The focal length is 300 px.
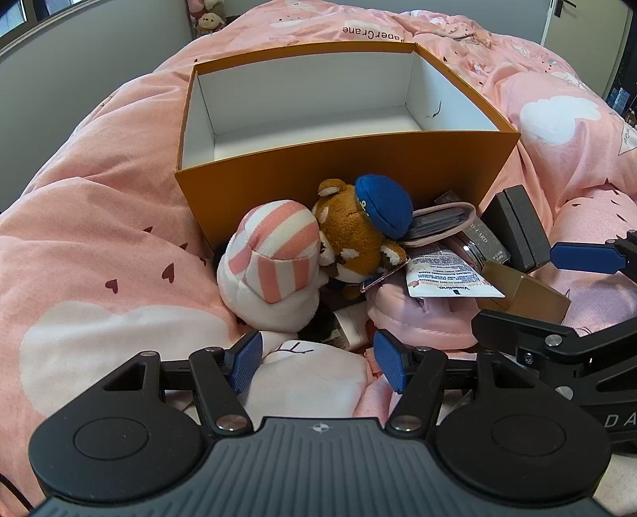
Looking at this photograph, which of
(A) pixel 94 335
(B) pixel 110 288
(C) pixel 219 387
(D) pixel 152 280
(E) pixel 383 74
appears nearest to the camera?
(C) pixel 219 387

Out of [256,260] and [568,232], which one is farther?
[568,232]

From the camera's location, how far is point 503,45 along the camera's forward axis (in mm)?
789

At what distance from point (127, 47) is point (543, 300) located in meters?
2.01

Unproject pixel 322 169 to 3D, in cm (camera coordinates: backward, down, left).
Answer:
(-20.4, -6.9, -0.2)

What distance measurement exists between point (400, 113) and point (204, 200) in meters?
0.34

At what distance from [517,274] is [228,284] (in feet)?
0.65

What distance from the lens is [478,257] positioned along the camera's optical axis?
0.23 meters

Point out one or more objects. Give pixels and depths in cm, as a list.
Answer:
- blue cap [385,206]: 17.8 cm
- pink-and-white striped plush [275,259]: 16.6 cm

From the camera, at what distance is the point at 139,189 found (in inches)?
8.73

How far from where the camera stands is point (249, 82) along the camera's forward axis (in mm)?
316

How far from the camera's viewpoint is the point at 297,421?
0.06 metres

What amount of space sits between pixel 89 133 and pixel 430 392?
33.9cm

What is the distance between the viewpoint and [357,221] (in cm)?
18.3

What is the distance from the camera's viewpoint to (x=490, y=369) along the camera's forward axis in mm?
78

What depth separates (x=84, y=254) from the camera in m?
0.15

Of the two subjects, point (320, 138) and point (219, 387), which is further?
point (320, 138)

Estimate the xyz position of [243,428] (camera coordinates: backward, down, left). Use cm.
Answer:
(-5.8, 3.6, 1.7)
